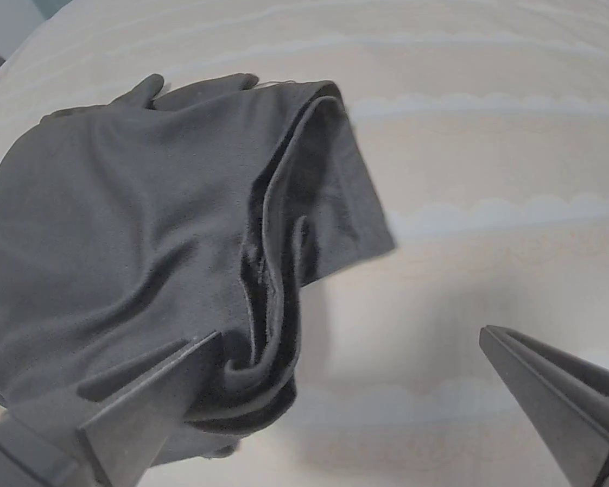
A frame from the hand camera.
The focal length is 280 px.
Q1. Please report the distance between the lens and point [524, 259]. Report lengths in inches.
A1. It's about 4.1 in away.

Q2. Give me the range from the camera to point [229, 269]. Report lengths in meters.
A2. Its depth is about 0.120 m.

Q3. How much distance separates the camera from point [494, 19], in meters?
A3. About 0.160 m.

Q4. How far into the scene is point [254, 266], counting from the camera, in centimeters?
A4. Roughly 11.8 cm.

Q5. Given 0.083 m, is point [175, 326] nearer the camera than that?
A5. no

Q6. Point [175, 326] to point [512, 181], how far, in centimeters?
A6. About 17.2 cm.

